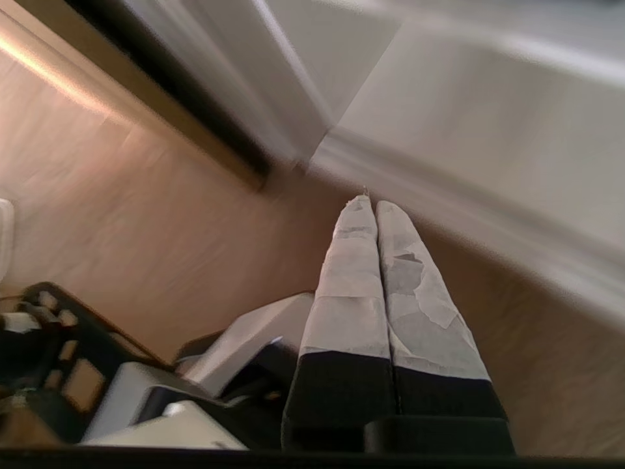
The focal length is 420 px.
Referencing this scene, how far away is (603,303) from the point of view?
72.1 centimetres

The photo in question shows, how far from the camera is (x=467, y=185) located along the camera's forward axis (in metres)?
0.835

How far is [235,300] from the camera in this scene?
42.75 inches

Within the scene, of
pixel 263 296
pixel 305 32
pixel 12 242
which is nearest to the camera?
pixel 305 32

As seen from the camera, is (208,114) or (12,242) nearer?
(208,114)

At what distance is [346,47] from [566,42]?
21.03 inches

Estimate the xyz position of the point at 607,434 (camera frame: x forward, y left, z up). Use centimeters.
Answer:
(69.4, -50.7, -34.4)

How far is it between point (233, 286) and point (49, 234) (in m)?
0.797

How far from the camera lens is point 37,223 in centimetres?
151.0

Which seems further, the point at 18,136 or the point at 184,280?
the point at 18,136

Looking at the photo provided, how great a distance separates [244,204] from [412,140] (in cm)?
46.9

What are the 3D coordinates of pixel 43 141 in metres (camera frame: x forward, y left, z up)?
(1.568, 0.971, 0.336)

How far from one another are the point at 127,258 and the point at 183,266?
22.7 centimetres

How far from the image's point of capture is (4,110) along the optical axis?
5.598 feet

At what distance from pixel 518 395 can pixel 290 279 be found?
541mm

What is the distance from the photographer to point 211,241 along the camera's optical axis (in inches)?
45.41

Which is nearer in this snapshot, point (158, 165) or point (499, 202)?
point (499, 202)

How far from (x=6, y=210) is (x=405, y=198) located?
150.7cm

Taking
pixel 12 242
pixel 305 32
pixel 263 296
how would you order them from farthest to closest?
pixel 12 242 > pixel 263 296 > pixel 305 32

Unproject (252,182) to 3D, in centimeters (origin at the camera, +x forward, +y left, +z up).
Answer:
(108.9, 15.3, 13.4)

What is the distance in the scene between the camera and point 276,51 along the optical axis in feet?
2.431

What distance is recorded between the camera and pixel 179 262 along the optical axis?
119.4 cm

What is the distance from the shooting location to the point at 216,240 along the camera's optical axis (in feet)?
3.760
